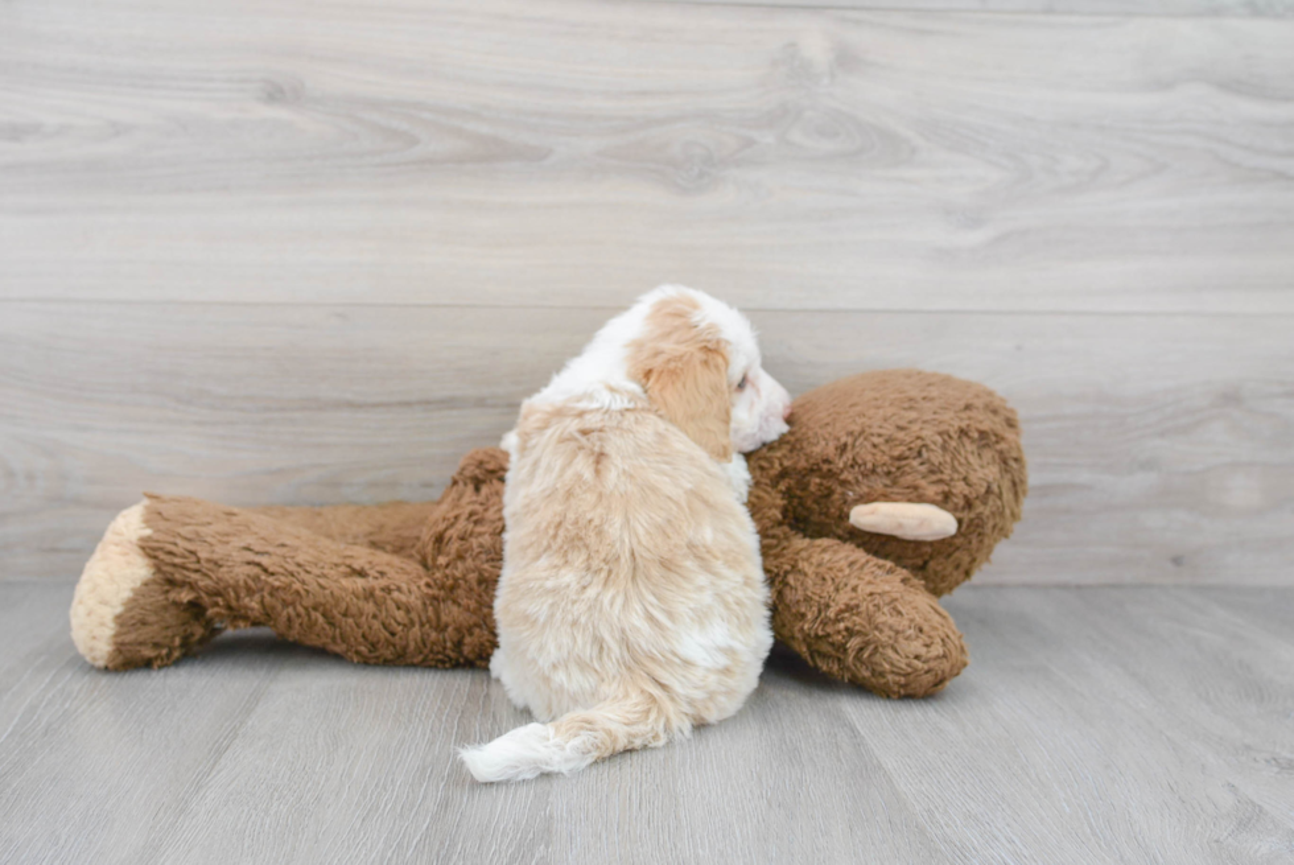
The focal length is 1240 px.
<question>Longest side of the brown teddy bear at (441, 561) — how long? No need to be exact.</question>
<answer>~61 cm</answer>
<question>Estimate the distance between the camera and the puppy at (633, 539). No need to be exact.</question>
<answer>~71 cm</answer>
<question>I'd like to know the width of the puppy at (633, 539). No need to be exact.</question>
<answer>~15 cm</answer>
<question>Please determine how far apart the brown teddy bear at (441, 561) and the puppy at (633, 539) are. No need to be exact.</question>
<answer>~16 cm</answer>
